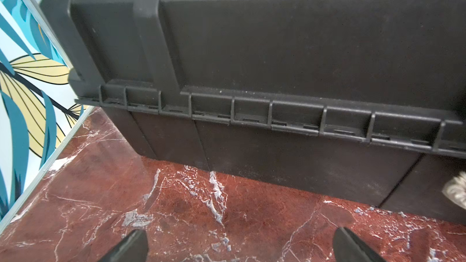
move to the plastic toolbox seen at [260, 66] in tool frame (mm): right: 12, up: 65, forward: 58
